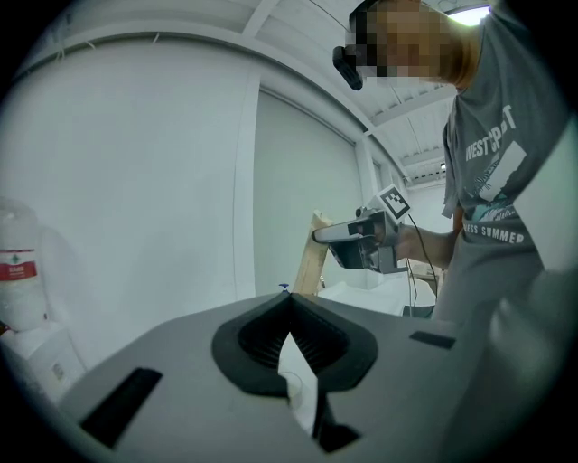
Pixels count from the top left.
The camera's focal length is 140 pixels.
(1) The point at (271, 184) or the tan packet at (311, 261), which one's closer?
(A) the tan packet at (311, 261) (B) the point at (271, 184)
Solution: A
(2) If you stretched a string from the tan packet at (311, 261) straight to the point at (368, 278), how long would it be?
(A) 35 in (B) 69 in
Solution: B
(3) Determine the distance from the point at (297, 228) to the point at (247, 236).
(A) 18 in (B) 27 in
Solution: A
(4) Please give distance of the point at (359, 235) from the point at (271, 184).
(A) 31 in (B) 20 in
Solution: A
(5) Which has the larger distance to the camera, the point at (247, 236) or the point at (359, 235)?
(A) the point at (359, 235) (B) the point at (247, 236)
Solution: B
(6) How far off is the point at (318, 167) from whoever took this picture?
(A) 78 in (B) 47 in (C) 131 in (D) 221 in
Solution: B
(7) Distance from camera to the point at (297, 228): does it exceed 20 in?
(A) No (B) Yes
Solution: B
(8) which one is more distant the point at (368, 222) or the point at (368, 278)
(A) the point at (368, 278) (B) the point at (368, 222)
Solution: A
